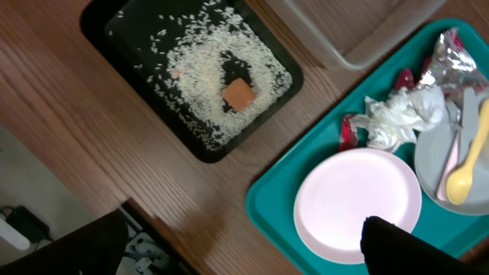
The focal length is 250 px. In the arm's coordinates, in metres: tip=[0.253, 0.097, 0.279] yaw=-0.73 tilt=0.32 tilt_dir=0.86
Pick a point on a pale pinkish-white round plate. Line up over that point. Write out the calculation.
Pale pinkish-white round plate: at (361, 186)
Where the gripper would land: (246, 136)
Gap right in the picture ≈ 0.176 m
Gap up in the picture ≈ -0.075 m
Picture right, in the arm's axes = (cos(yaw), sin(yaw)) = (cos(-0.73), sin(-0.73)) = (0.745, -0.667)
Picture up, in the arm's axes = (-sin(yaw), cos(yaw)) = (0.667, 0.745)
Move = gap right × picture right + gap up × picture up = 0.176 × (0.745, -0.667) + (-0.075) × (0.667, 0.745) = (0.081, -0.173) m
Goal = tip + move = (0.253, 0.097) + (0.081, -0.173) = (0.334, -0.076) m
Length of the move = √(0.081² + (-0.173)²) = 0.191 m
Lined up before moving (within 0.02 m)? 0.191 ≥ 0.02, so no
